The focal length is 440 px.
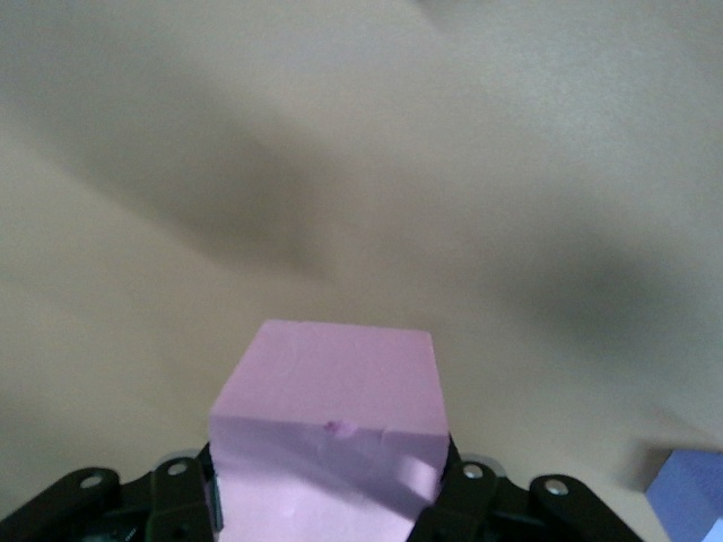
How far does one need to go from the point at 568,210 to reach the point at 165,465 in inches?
9.56

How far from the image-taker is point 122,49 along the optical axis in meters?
0.233

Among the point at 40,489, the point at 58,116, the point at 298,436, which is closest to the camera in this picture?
the point at 298,436

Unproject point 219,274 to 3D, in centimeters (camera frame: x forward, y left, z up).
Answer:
(30.0, 10.0, 0.1)

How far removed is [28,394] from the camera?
37.6 centimetres

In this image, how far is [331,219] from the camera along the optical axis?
273 millimetres

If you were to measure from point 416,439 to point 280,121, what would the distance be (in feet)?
0.647

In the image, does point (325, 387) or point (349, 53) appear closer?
point (325, 387)

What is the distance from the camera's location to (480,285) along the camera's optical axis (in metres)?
0.288

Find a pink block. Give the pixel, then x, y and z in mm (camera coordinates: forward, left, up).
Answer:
[334, 425], at (109, 8, -37)

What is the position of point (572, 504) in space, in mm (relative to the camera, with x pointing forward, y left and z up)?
(99, -47, -52)

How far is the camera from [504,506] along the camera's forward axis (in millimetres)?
104

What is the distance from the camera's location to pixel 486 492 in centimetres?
10.5

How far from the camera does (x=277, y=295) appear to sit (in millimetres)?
304

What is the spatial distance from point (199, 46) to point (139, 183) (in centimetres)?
9.2

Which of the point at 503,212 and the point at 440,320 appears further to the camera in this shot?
the point at 440,320

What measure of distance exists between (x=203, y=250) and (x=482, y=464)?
233mm

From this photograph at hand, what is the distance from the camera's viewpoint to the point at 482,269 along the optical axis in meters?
0.282
